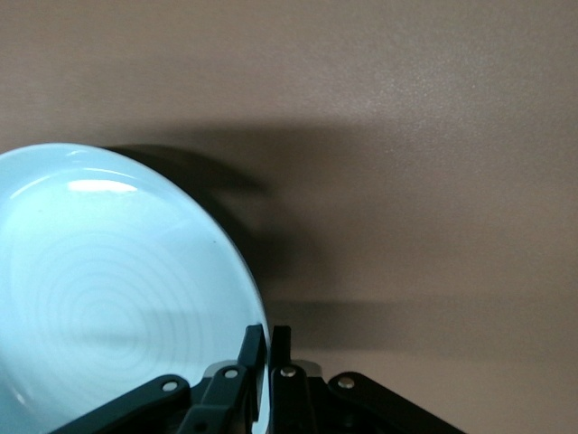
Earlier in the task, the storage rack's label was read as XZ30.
Input: For the point at <136, 396> and the point at <68, 57>, whose distance to the camera is larger?
Output: point at <68, 57>
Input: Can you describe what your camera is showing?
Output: A shiny pale blue plate with faint circular ridges sits at the left on a brownish surface, with its rim between two dark gripper fingers and a shadow cast to its right.
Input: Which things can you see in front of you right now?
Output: I can see a round plate, my black gripper fingers and a plain brownish surface.
Input: Quick check: how far is the point at <339, 213> from the plate at <108, 307> (meters)?
Output: 0.123
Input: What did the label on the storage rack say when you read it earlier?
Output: The storage rack's label said XZ30.
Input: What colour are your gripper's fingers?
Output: They are black.
